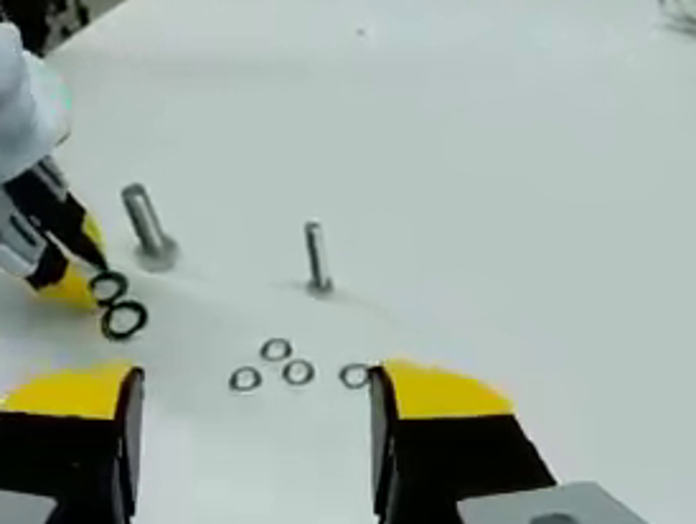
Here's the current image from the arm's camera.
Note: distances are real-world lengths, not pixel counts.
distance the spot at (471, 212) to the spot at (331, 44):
33.4 centimetres
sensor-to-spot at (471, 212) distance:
40.2 centimetres
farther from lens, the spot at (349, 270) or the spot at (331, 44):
the spot at (331, 44)
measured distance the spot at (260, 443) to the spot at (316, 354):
6.7 centimetres
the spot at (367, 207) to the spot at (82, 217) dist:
21.4 centimetres
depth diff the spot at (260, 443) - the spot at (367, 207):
-12.5 centimetres
